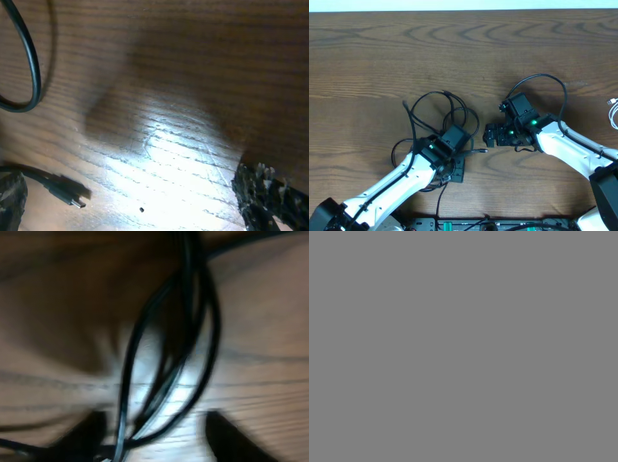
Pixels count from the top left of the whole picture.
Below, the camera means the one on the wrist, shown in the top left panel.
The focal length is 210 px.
### How far from the camera would you say the loose plug at (61, 190) is? Use centimeters.
14.1 cm

### With respect to the gripper, is the loose plug at (61, 190) located on the left or on the right?
Left

